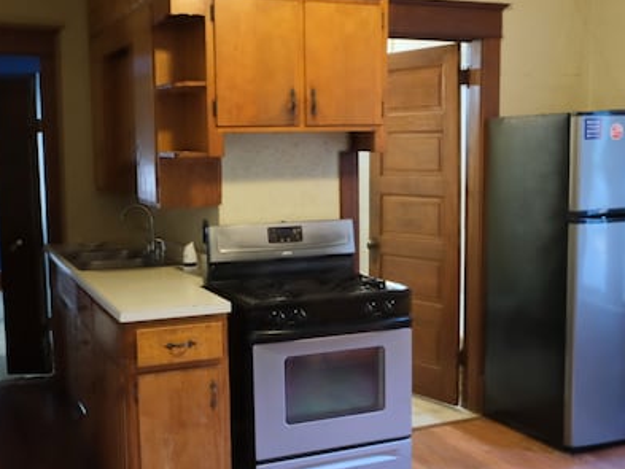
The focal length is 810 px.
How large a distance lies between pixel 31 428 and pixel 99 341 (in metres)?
1.07

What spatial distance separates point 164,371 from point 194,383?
0.42ft

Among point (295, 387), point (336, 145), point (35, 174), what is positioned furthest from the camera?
point (35, 174)

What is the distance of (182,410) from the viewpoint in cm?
291

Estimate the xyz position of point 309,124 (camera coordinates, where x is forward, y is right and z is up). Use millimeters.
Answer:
(3279, -13, 444)

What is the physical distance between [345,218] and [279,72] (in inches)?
31.8

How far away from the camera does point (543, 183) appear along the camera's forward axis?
3.73 meters

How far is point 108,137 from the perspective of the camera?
4.34 meters

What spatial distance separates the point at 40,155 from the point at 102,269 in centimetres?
134

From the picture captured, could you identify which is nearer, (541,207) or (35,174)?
(541,207)

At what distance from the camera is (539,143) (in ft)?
12.2

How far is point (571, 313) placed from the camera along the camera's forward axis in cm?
362

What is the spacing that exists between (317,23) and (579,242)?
58.5 inches

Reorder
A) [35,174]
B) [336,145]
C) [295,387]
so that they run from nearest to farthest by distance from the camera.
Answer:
1. [295,387]
2. [336,145]
3. [35,174]

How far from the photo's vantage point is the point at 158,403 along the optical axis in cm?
287

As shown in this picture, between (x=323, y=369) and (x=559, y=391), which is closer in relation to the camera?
(x=323, y=369)

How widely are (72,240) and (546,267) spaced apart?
2.63m

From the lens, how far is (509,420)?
159 inches

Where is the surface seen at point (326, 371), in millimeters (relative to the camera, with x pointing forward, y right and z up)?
(3137, 55, -533)

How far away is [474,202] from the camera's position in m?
4.16

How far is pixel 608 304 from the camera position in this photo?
144 inches

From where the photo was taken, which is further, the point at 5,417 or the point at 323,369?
the point at 5,417

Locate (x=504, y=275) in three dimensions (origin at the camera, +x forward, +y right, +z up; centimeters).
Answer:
(403, 95, -21)
